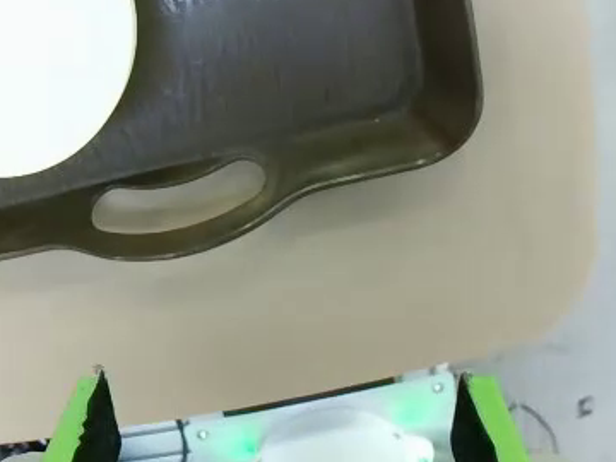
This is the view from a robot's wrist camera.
Which one is closer up, the point at (23, 206) or the point at (556, 382)? Use a full sentence.
Of the point at (23, 206) and the point at (556, 382), the shallower in depth is the point at (23, 206).

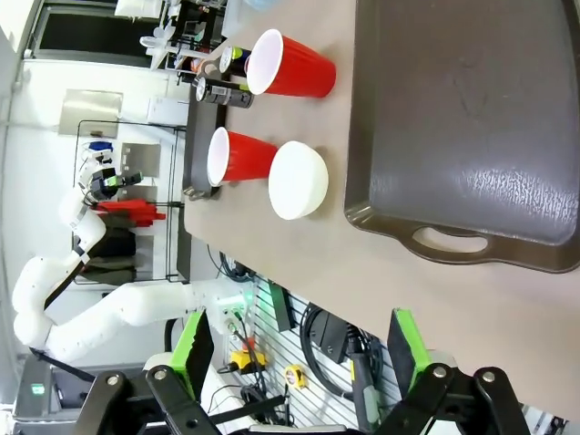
Which one is closer up, the point at (200, 341) or the point at (469, 251)? Use a full sentence.
Of the point at (200, 341) and the point at (469, 251), the shallower in depth is the point at (200, 341).

